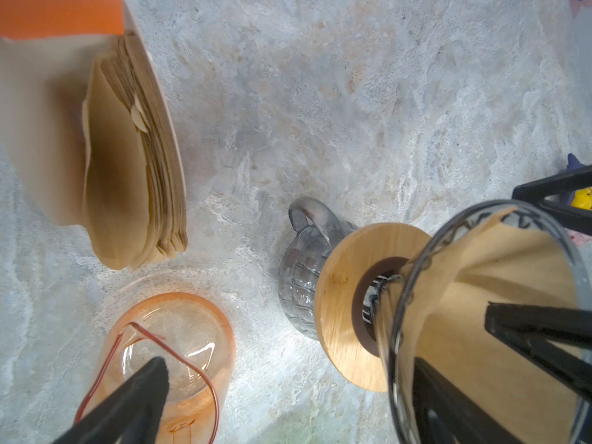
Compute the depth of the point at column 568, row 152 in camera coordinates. 37.7 centimetres.
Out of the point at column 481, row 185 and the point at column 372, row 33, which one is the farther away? The point at column 481, row 185.
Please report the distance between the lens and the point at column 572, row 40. 37.7 centimetres.
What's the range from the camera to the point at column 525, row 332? 10.1 centimetres.
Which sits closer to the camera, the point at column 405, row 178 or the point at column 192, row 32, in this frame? The point at column 192, row 32.
